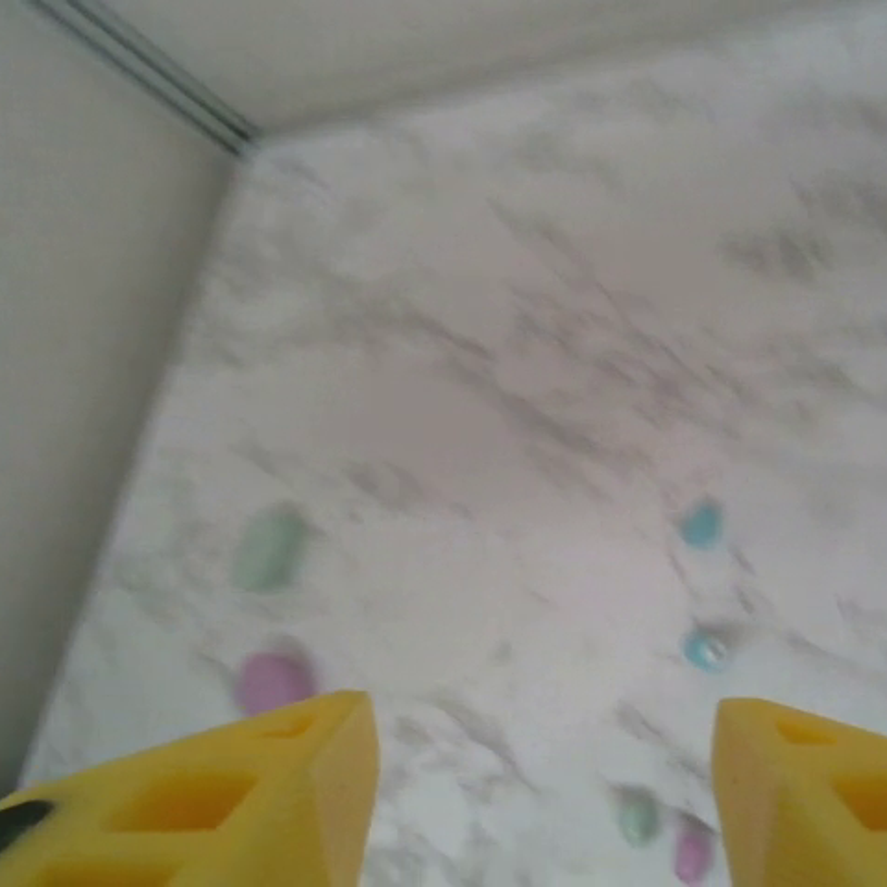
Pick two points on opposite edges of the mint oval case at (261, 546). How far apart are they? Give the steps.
Real size ≈ 4.8 cm
Edges: (240, 539), (302, 559)
Apparent size = sqrt((302 - 240)^2 + (559 - 539)^2) = 65 px
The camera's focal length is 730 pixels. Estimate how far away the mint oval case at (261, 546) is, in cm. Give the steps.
Depth = focal length * real size / apparent size = 730 * 4.8 / 65 = 53.9 cm
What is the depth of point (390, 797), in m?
0.439
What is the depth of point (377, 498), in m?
0.519
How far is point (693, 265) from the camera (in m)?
0.443
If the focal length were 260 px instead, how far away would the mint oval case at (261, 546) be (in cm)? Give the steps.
Depth = focal length * real size / apparent size = 260 * 4.8 / 65 = 19.2 cm
